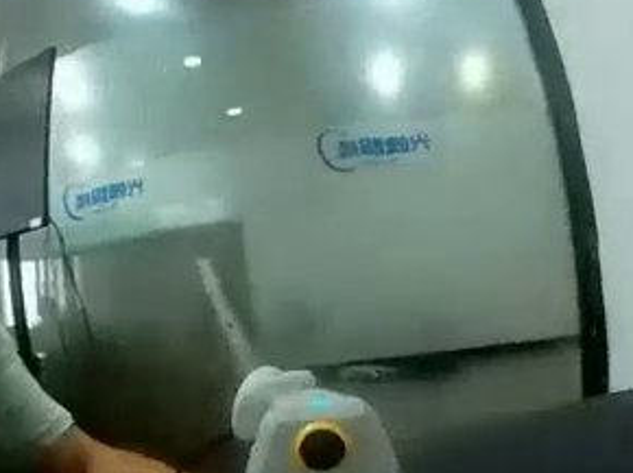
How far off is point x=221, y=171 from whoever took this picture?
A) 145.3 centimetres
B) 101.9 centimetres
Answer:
B
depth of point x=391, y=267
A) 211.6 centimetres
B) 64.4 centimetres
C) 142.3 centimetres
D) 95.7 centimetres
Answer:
D
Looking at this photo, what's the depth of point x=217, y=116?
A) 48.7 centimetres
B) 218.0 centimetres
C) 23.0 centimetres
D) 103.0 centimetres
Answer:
D
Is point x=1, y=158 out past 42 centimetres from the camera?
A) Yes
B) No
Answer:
A
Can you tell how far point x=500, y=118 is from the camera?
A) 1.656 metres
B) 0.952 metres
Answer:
B
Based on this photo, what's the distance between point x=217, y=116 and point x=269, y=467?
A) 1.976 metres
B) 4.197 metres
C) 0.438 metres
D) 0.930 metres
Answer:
D
